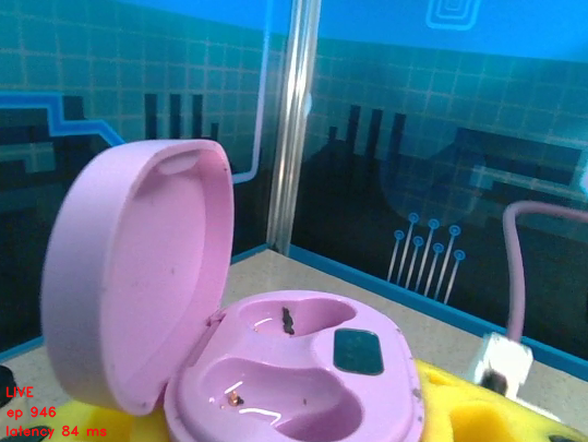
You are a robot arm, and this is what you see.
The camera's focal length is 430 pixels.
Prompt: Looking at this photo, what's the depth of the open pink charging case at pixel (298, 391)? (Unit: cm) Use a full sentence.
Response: Relative to the camera, the open pink charging case at pixel (298, 391) sits at a depth of 6.6 cm.

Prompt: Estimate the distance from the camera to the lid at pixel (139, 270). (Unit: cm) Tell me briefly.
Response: The depth of the lid at pixel (139, 270) is 6.7 cm.

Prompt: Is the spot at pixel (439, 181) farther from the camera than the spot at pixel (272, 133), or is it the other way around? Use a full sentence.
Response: Ranking the spot at pixel (439, 181) and the spot at pixel (272, 133) by depth, the farther comes out as the spot at pixel (272, 133).

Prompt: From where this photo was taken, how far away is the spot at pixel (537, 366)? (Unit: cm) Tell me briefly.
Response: The depth of the spot at pixel (537, 366) is 59.6 cm.

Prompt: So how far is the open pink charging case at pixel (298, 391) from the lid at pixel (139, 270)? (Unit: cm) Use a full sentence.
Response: As the crow flies, the open pink charging case at pixel (298, 391) to the lid at pixel (139, 270) is 3.2 cm.

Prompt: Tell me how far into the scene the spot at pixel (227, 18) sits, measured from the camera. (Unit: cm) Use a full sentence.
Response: From where the picture was taken, the spot at pixel (227, 18) is about 65.8 cm away.

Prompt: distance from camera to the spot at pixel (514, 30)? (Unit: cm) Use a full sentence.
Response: In camera coordinates, the spot at pixel (514, 30) has a depth of 60.6 cm.

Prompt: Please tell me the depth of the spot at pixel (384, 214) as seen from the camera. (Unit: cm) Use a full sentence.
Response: From where the picture was taken, the spot at pixel (384, 214) is about 78.4 cm away.

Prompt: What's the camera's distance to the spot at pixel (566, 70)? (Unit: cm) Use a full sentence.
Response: The estimated depth of the spot at pixel (566, 70) from the camera is 58.2 cm.

